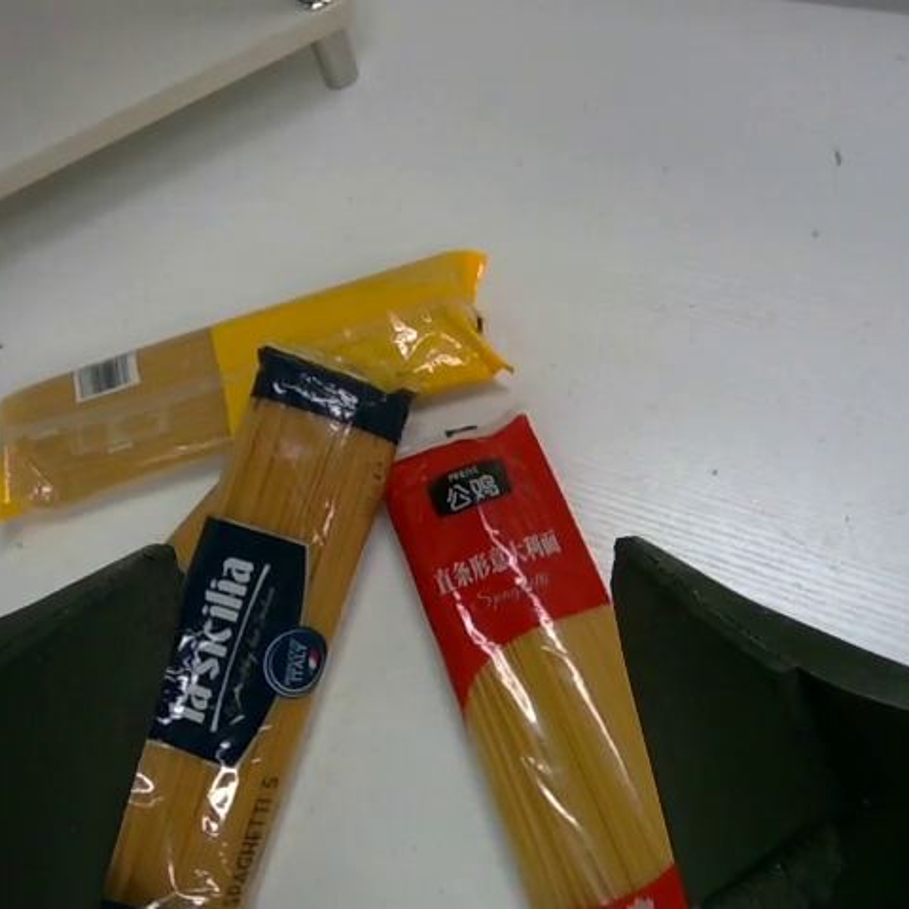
Q: If the shelf leg at <334, 52> and the yellow packet at <144, 411> were both pushed rightward across the camera's view, which of the shelf leg at <334, 52> or the yellow packet at <144, 411> would be in the lead?
A: The shelf leg
Q: If the image were displayed upside down on a monitor, which of the shelf leg at <334, 52> or the yellow packet at <144, 411> would a viewer see further down the screen?
A: The shelf leg
Q: Sweeping a ruler's edge top-to-bottom across the picture, which object does it meet first, the yellow packet at <144, 411> or the shelf leg at <334, 52>?
A: The shelf leg
Q: If a spotlight crossed the photo starting at the left edge, would it light the yellow packet at <144, 411> after or before lighting the centre?
A: Before
